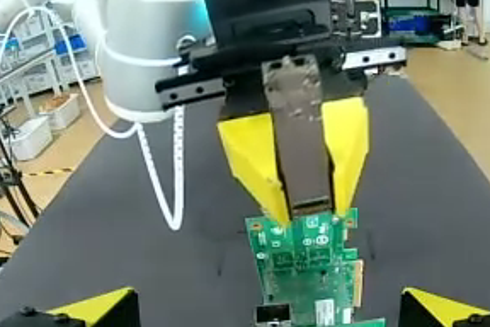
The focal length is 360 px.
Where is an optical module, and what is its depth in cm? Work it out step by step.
Position in the image: (301, 113)
Edges: (274, 139), (324, 132)
Size in the image = sqrt((324 - 274)^2 + (139 - 132)^2) = 50 px
Actual size: about 1.4 cm
Distance = focal length * actual size / size in the image = 360 * 1.4 / 50 = 10.1 cm
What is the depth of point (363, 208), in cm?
42.5
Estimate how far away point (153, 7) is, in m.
0.279
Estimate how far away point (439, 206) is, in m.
0.402
